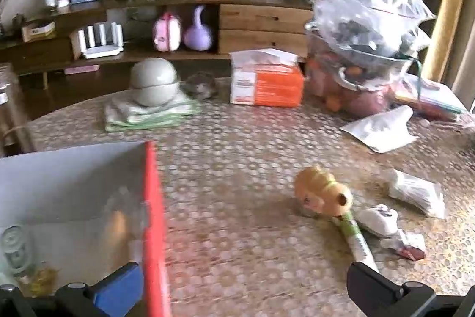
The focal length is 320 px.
distance camera to the tan capybara toy (cm) = 35
true length of the tan capybara toy (cm) = 7
the tan capybara toy grasp width (cm) = 5
